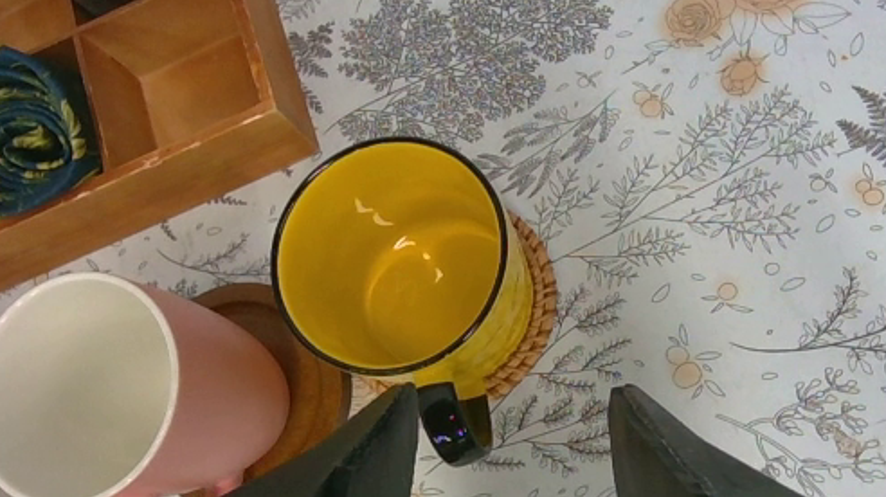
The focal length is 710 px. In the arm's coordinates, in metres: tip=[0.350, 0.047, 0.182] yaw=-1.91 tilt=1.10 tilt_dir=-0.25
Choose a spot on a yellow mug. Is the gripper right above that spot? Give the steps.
Yellow mug: at (398, 260)
Going straight down, the gripper lands at: (586, 439)
Error right in the image ≈ -0.085 m
Error up in the image ≈ 0.084 m
Image right, in the arm's axes = (cos(yaw), sin(yaw)) = (cos(-1.91), sin(-1.91)) = (-0.333, -0.943)
Image up, in the arm's axes = (-sin(yaw), cos(yaw)) = (0.943, -0.333)
Move = error right * image right + error up * image up = -0.085 * (-0.333, -0.943) + 0.084 * (0.943, -0.333) = (0.108, 0.052) m
Goal = tip + move = (0.350, 0.047) + (0.108, 0.052) = (0.458, 0.099) m
Distance to move = sqrt(0.108^2 + 0.052^2) = 0.120 m
Lined up (within 0.02 m)? 0.120 >= 0.02, so no
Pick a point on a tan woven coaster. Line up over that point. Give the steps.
Tan woven coaster: at (535, 341)
Going straight down, the gripper lands at: (586, 439)
Error right in the image ≈ -0.021 m
Error up in the image ≈ 0.045 m
Image right, in the arm's axes = (cos(yaw), sin(yaw)) = (cos(-1.91), sin(-1.91)) = (-0.333, -0.943)
Image up, in the arm's axes = (-sin(yaw), cos(yaw)) = (0.943, -0.333)
Move = error right * image right + error up * image up = -0.021 * (-0.333, -0.943) + 0.045 * (0.943, -0.333) = (0.049, 0.005) m
Goal = tip + move = (0.350, 0.047) + (0.049, 0.005) = (0.399, 0.052) m
Distance to move = sqrt(0.049^2 + 0.005^2) = 0.049 m
Lined up already (within 0.02 m)? 0.049 >= 0.02, so no
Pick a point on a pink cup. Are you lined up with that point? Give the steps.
Pink cup: at (119, 397)
Going straight down, the gripper lands at: (586, 439)
Error right in the image ≈ -0.196 m
Error up in the image ≈ 0.018 m
Image right, in the arm's axes = (cos(yaw), sin(yaw)) = (cos(-1.91), sin(-1.91)) = (-0.333, -0.943)
Image up, in the arm's axes = (-sin(yaw), cos(yaw)) = (0.943, -0.333)
Move = error right * image right + error up * image up = -0.196 * (-0.333, -0.943) + 0.018 * (0.943, -0.333) = (0.082, 0.179) m
Goal = tip + move = (0.350, 0.047) + (0.082, 0.179) = (0.432, 0.226) m
Distance to move = sqrt(0.082^2 + 0.179^2) = 0.197 m
Lined up (within 0.02 m)? 0.197 >= 0.02, so no
